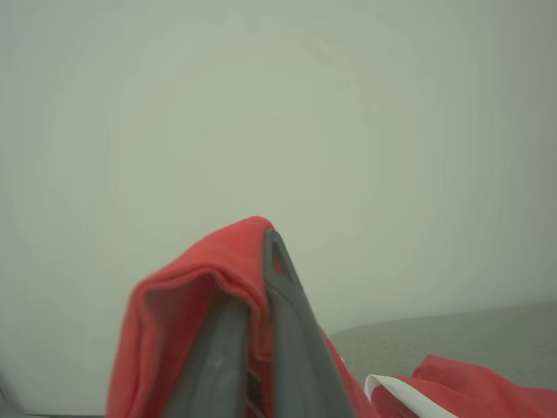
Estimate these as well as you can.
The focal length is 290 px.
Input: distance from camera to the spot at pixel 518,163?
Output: Seen from the camera, the spot at pixel 518,163 lies at a depth of 50.6 centimetres.
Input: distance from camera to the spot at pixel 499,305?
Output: Seen from the camera, the spot at pixel 499,305 lies at a depth of 55.5 centimetres.
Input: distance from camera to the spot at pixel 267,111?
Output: Seen from the camera, the spot at pixel 267,111 lies at a depth of 53.3 centimetres.
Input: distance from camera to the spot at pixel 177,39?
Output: Seen from the camera, the spot at pixel 177,39 lies at a depth of 51.3 centimetres.
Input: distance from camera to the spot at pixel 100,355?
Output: Seen from the camera, the spot at pixel 100,355 lies at a depth of 68.2 centimetres.
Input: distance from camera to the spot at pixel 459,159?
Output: Seen from the camera, the spot at pixel 459,159 lies at a depth of 51.6 centimetres.
